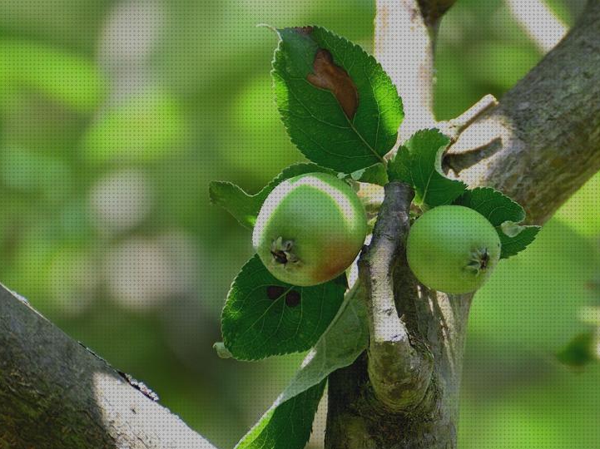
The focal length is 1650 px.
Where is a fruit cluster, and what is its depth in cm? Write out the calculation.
Location: (340, 230)
Endpoints: (257, 221), (500, 255)
Span in pixels = sqrt((500 - 257)^2 + (255 - 221)^2) = 245 px
Real span: about 8.0 cm
Distance = focal length * real span / span in pixels = 1650 * 8.0 / 245 = 53.9 cm
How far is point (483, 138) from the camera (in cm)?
62.5
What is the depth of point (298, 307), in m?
0.594
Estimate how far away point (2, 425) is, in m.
0.515
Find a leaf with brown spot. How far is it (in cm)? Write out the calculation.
Location: (334, 99)
Endpoints: (284, 29), (379, 162)
Span in pixels = sqrt((379 - 284)^2 + (162 - 29)^2) = 163 px
Real span: about 5.7 cm
Distance = focal length * real span / span in pixels = 1650 * 5.7 / 163 = 57.7 cm
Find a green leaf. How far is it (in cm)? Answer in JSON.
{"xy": [309, 387], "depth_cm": 57.3}
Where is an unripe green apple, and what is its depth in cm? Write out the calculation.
Location: (309, 229)
Endpoints: (268, 269), (351, 189)
Span in pixels = sqrt((351 - 268)^2 + (269 - 189)^2) = 115 px
Real span: about 3.8 cm
Distance = focal length * real span / span in pixels = 1650 * 3.8 / 115 = 54.5 cm
